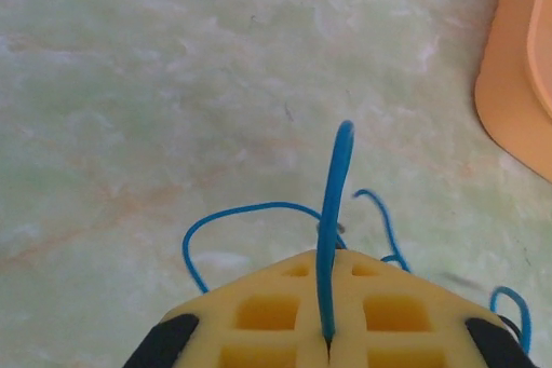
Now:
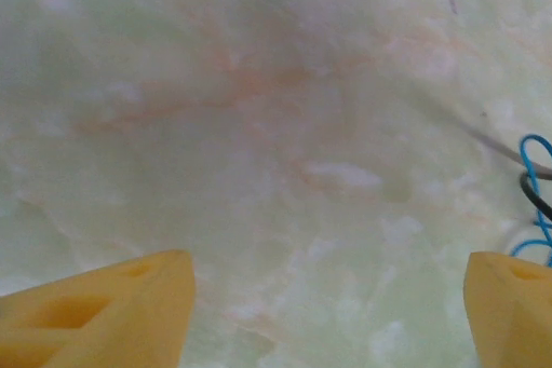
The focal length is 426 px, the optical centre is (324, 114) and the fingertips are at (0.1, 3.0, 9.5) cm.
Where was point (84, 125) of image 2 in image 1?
out of view
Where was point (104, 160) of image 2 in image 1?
[14, 286]
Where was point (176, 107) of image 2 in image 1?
[71, 234]
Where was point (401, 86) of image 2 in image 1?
[253, 184]
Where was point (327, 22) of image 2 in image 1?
[188, 147]
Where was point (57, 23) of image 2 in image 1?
out of view
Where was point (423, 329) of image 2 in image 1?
out of view
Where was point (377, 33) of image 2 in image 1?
[229, 148]
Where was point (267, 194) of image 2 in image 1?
[151, 287]
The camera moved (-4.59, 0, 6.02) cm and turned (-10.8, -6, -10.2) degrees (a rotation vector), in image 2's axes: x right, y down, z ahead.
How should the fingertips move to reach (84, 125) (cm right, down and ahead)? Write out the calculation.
Same point in image 1: out of view, so can't triangulate
Depth by eye ≈ 12.5 cm
Right of the camera = (x - centre x) * depth / focal length = (84 - 324) * 12.5 / 426 = -7.0 cm
Down from the camera = (y - centre y) * depth / focal length = (125 - 114) * 12.5 / 426 = 0.3 cm
From the fingertips = (right, down, depth) - fingertips = (-7.0, 0.3, 12.5) - (0.1, 3.0, 9.5) = (-7.1, -2.7, 3.0) cm
Is that point where the fingertips would close? no
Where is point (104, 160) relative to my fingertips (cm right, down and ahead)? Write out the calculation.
Same point in image 1: (14, 286)
Lens distortion: small, but the parallax is too slight for a reliable depth
Depth by eye ≈ 12.6 cm
Right of the camera = (x - centre x) * depth / focal length = (104 - 324) * 12.6 / 426 = -6.5 cm
Down from the camera = (y - centre y) * depth / focal length = (160 - 114) * 12.6 / 426 = 1.4 cm
From the fingertips = (right, down, depth) - fingertips = (-6.5, 1.4, 12.6) - (0.1, 3.0, 9.5) = (-6.6, -1.6, 3.1) cm
Is that point where the fingertips would close? no
